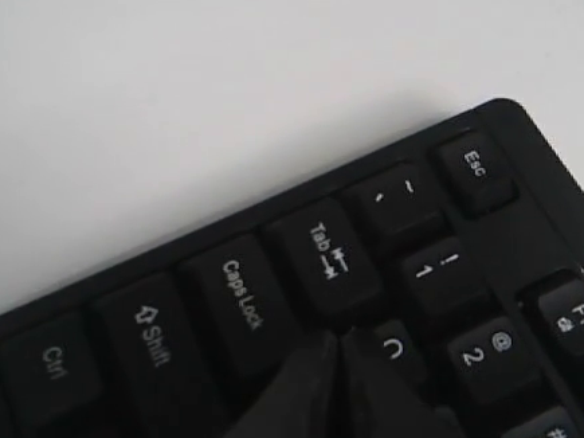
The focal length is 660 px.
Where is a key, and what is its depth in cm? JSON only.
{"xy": [257, 324], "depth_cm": 13.0}
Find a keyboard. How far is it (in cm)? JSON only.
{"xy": [457, 243], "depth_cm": 13.7}
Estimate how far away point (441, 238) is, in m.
0.139
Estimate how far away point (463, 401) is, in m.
0.125
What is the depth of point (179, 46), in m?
0.180
